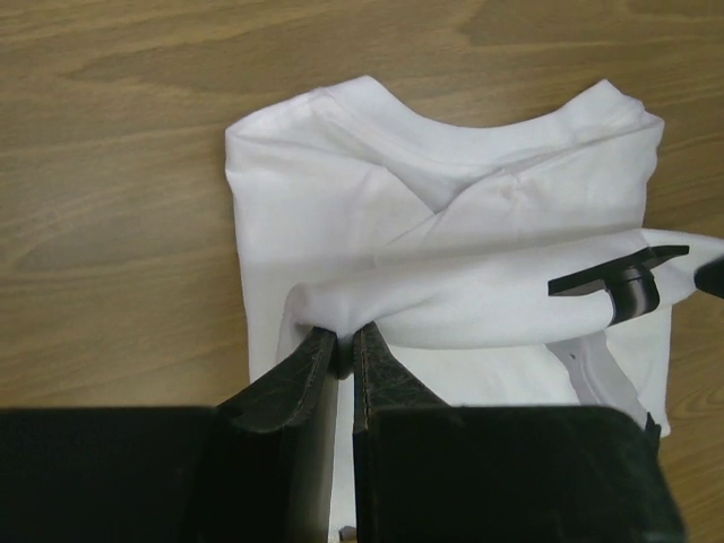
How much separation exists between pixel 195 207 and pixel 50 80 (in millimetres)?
78

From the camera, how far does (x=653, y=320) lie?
0.904ft

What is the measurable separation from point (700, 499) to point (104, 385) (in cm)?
44.0

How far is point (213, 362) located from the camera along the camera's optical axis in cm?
23.2

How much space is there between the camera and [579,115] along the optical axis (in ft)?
0.826

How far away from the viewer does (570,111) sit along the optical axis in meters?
0.250

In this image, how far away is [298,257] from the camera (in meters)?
0.226

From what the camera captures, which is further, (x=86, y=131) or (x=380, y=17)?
(x=380, y=17)

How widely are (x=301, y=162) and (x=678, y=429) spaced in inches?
13.28

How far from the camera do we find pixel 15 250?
0.199m

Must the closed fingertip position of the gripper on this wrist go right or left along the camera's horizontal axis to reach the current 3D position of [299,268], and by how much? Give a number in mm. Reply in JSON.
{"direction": "left", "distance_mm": 28}

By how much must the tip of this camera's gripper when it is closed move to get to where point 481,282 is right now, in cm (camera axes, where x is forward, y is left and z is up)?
(1.8, -5.0, 1.5)

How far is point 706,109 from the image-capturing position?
27.8cm

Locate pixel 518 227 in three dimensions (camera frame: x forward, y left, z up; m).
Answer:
(0.249, -0.087, 0.028)

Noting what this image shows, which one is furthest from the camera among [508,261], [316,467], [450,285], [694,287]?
[694,287]

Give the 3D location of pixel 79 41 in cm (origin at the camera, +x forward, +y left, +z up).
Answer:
(19.0, 12.4, 10.3)

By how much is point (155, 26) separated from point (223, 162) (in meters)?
0.064

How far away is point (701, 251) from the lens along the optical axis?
9.01 inches

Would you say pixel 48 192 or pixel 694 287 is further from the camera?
pixel 694 287

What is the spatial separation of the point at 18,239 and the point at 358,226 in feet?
0.516

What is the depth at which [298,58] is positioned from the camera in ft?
0.699

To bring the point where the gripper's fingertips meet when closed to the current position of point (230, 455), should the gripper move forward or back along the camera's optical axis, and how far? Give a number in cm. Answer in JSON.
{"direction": "back", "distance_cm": 10.8}

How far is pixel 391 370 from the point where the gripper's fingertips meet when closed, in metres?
0.055

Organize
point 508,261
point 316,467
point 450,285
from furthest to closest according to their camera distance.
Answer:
point 508,261 → point 450,285 → point 316,467

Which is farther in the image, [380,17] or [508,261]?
[380,17]

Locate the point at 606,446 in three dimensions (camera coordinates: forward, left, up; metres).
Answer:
(0.032, -0.017, -0.012)

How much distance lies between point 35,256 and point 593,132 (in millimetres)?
299
